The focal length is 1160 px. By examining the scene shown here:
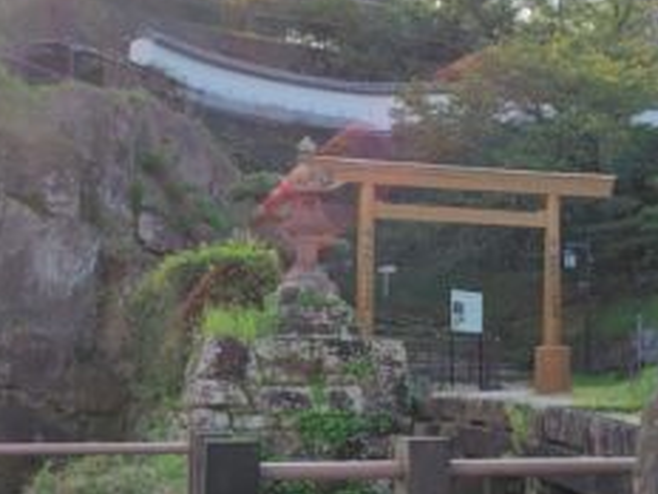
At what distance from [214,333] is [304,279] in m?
1.30

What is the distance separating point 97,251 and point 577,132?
370 inches

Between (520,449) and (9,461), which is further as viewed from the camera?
(9,461)

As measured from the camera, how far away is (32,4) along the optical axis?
30551mm

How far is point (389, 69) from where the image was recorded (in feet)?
112

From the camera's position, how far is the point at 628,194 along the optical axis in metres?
24.3

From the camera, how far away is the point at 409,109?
2619 centimetres

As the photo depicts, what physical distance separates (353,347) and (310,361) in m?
0.55

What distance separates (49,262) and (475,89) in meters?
9.31

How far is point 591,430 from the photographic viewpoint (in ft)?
32.6

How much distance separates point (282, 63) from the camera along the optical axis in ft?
116

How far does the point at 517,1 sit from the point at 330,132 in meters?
6.26

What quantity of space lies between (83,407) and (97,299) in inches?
74.5

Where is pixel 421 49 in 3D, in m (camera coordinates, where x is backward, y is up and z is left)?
(-33.78, 5.66, -2.71)

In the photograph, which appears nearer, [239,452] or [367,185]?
[239,452]

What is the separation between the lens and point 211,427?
13424 millimetres

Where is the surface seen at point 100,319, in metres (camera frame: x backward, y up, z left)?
(-20.10, -1.25, 3.83)

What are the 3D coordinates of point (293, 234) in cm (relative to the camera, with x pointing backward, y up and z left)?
(-1418, 14, 41)

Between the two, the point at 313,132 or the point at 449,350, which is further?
the point at 313,132

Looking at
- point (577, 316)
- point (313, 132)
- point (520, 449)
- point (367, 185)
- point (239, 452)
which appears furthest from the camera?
point (313, 132)

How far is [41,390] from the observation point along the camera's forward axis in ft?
63.4

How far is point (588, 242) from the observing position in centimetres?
2440

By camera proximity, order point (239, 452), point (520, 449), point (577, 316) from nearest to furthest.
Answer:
1. point (239, 452)
2. point (520, 449)
3. point (577, 316)
